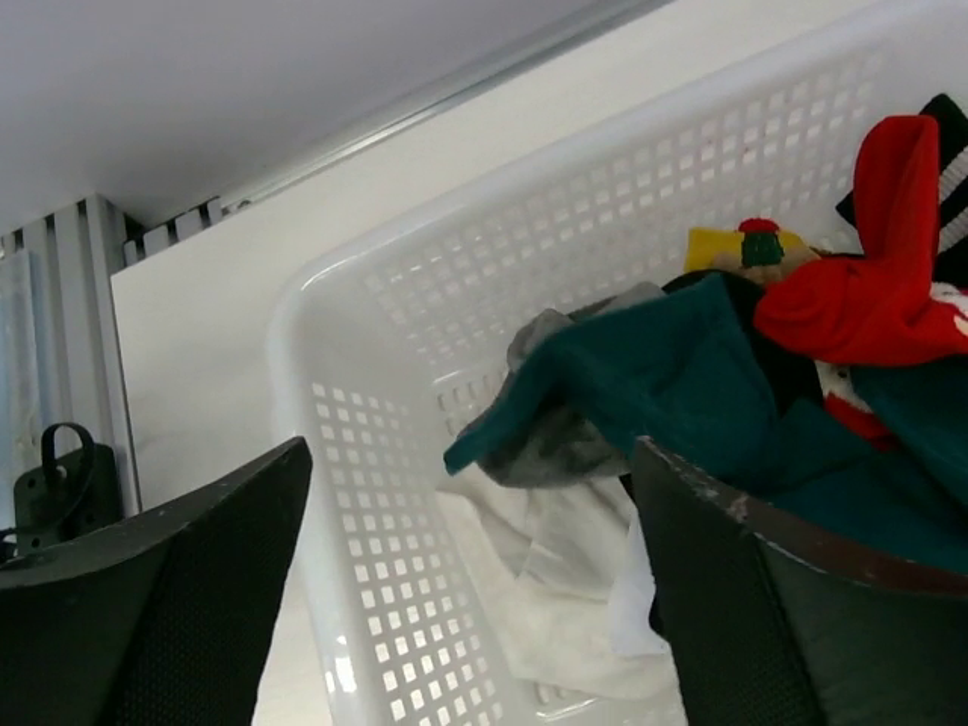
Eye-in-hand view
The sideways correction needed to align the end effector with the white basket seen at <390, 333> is 4.4 centimeters to the left.
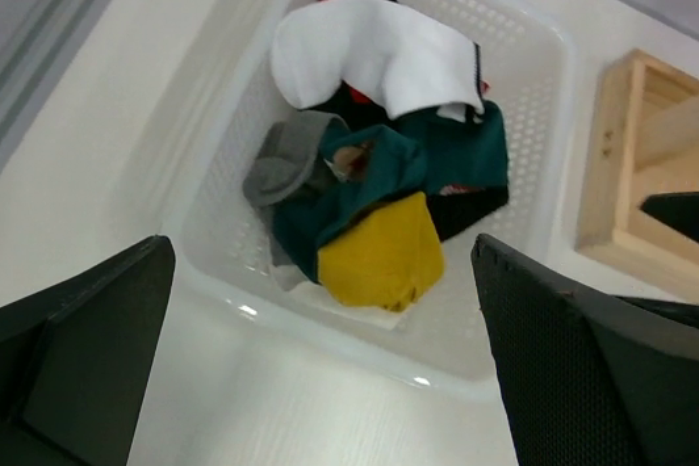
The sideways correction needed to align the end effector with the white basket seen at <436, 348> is 9.8 centimeters to the right.
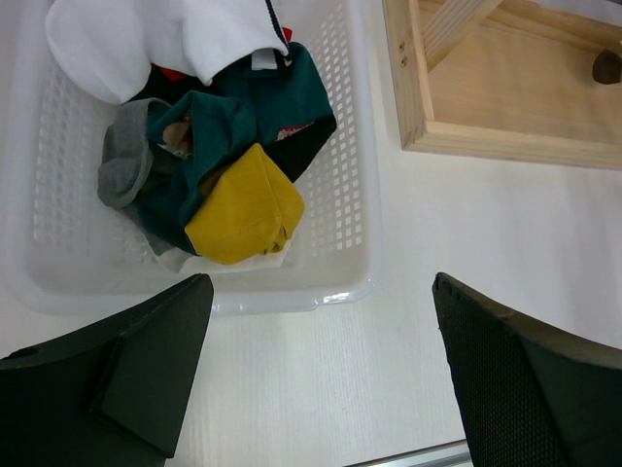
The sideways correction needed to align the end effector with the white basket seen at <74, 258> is 18.9 centimeters to the left.
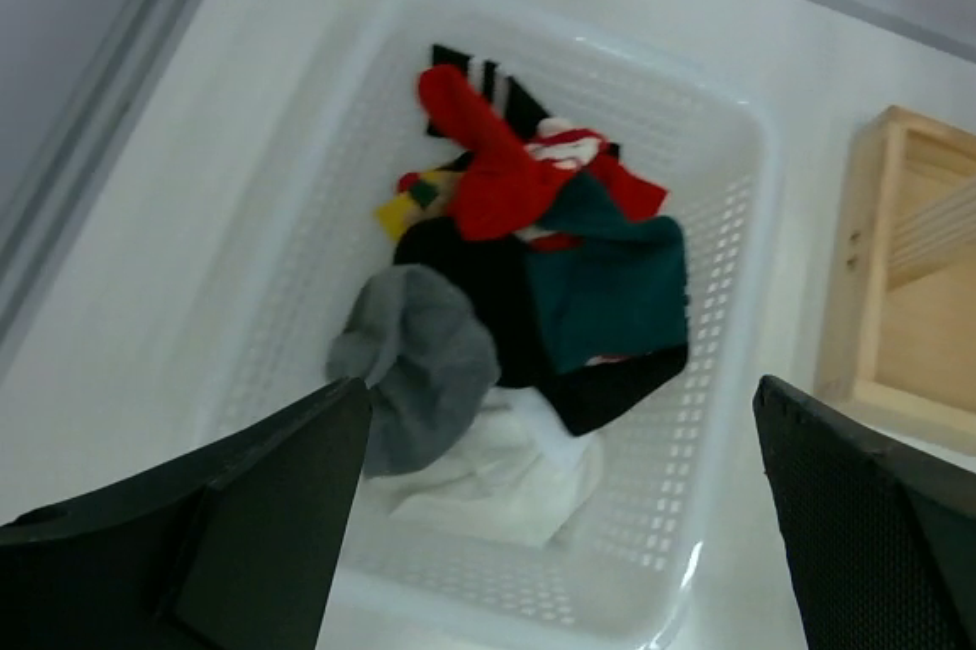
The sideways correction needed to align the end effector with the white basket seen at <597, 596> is 2.5 centimeters to the right.
